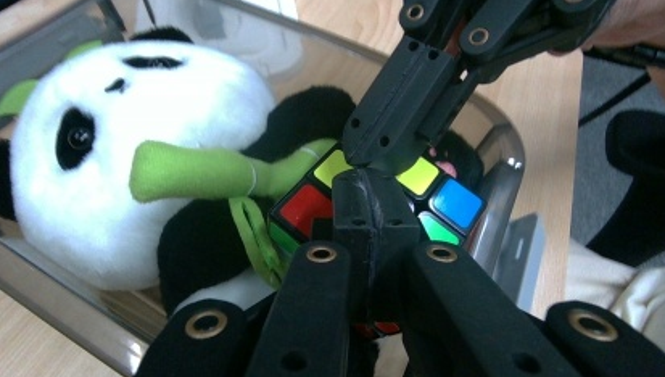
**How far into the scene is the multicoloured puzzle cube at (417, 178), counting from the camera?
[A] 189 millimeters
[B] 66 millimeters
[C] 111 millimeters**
[C]

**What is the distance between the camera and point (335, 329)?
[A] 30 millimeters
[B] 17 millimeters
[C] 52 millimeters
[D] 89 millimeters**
[C]

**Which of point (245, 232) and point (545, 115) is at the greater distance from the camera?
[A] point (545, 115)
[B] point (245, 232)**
[A]

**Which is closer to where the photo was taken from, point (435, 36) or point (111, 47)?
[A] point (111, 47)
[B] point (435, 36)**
[B]

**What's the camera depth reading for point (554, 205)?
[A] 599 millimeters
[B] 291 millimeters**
[B]

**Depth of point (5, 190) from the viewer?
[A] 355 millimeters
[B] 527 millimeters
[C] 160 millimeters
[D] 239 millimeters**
[C]

